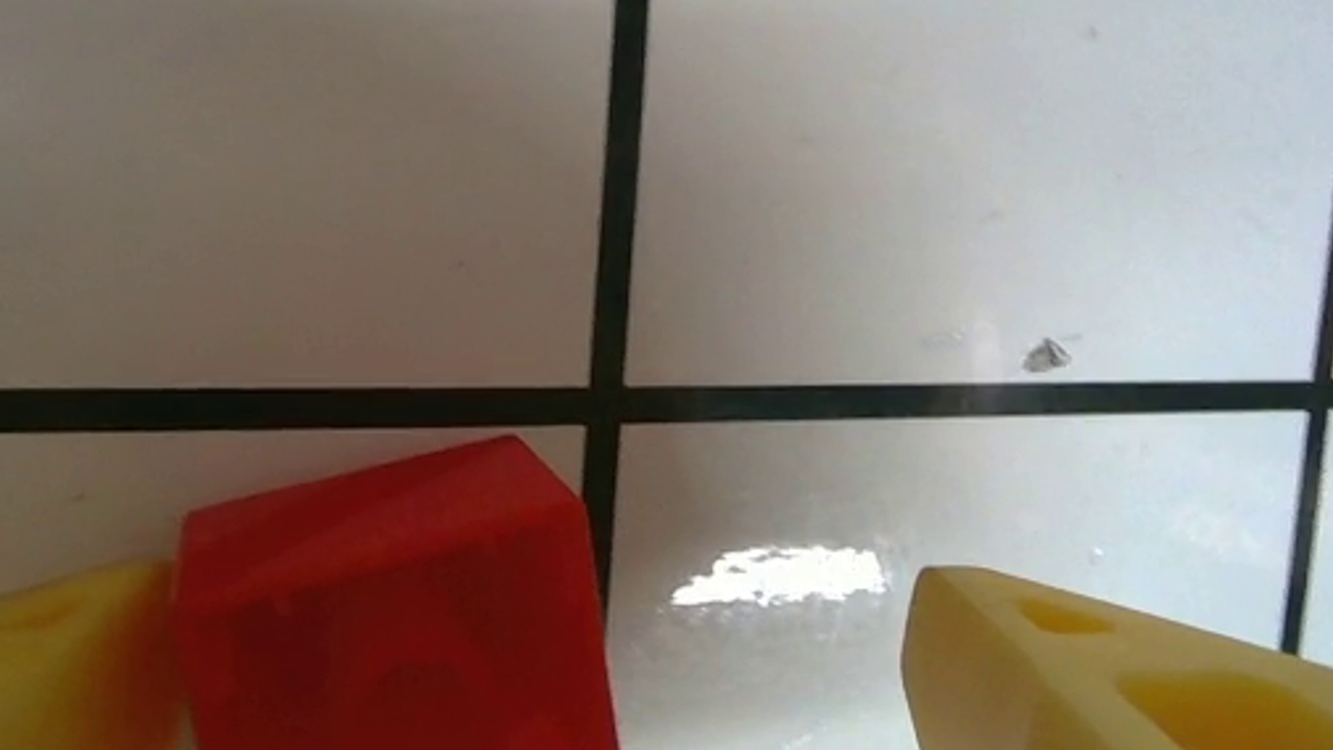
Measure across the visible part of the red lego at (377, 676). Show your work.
True size ~ 3.1 cm
Endpoints: (190, 705), (602, 642)
Size in the image = sqrt((602 - 190)**2 + (705 - 642)**2) = 417 px
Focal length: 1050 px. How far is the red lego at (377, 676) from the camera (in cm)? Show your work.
Distance from the camera = focal length * true size / size in the image = 1050 * 3.1 / 417 = 7.8 cm
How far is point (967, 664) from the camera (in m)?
0.082
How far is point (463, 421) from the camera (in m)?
0.103
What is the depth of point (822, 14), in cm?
11.0
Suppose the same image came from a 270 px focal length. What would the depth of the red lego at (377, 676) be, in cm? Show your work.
Distance from the camera = focal length * true size / size in the image = 270 * 3.1 / 417 = 2.0 cm
